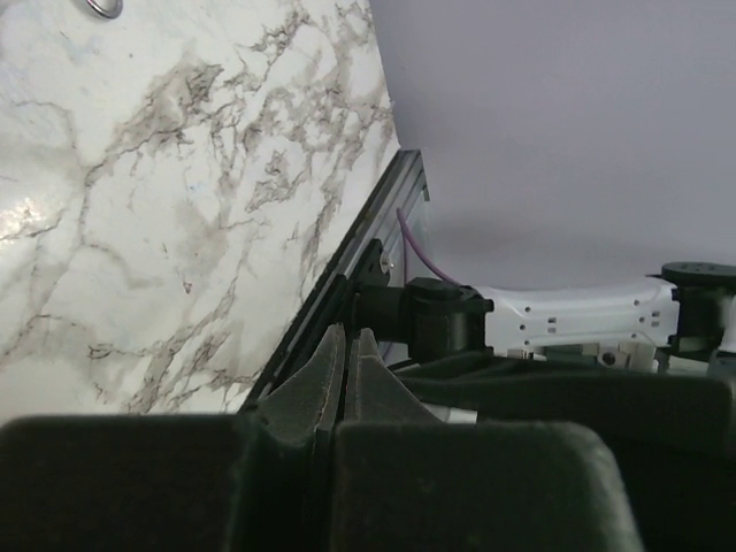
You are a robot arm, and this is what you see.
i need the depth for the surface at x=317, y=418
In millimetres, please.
77 mm

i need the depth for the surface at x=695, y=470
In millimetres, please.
134 mm

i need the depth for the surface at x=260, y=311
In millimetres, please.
365 mm

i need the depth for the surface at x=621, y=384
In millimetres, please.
144 mm

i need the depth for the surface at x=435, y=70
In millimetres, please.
595 mm

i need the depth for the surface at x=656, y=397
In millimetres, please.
138 mm

